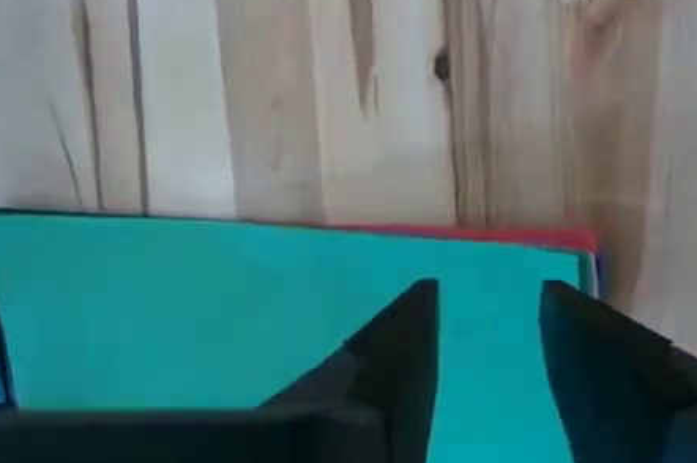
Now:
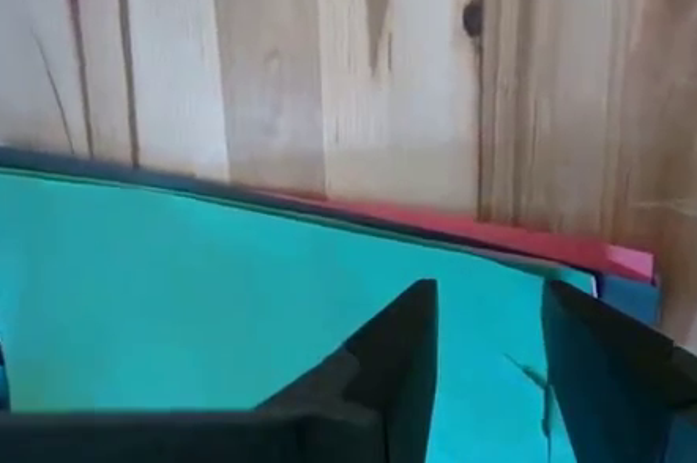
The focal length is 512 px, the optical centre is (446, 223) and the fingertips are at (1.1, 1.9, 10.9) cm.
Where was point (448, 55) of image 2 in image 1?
[424, 94]
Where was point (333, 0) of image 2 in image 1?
[327, 59]
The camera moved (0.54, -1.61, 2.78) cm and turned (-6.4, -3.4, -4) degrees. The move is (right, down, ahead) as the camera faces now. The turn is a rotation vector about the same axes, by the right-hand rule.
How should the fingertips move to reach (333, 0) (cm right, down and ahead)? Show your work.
Match in image 1: (327, 59)
Lens distortion: small
With the camera's turn undone = (327, 59) rotated by (6.4, 3.4, 4) degrees = (368, -12)
Disparity in x = 368 - 333 = 35 px
Pixels from centre = 368 - 446 = -78 px
Depth = (focal length × move right - pixels from centre × move ahead) / disparity = (512 × 0.54 - (-78) × 2.78) / 35 = (276.48 - (-216.84)) / 35 = 493.32 / 35 = 14.1 cm
Right of the camera = (x - centre x) × depth / focal length = (333 - 446) × 14.1 / 512 = -3.1 cm
Down from the camera = (y - centre y) × depth / focal length = (0 - 223) × 14.1 / 512 = -6.1 cm
Offset = (right, down, depth) - fingertips = (-3.1, -6.1, 14.1) - (1.1, 1.9, 10.9) = (-4.2, -8.0, 3.2) cm
Between the fingers? no
